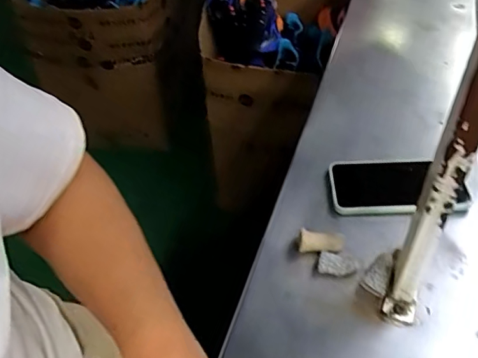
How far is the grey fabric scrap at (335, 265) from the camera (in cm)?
49.1
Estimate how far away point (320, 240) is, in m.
0.499
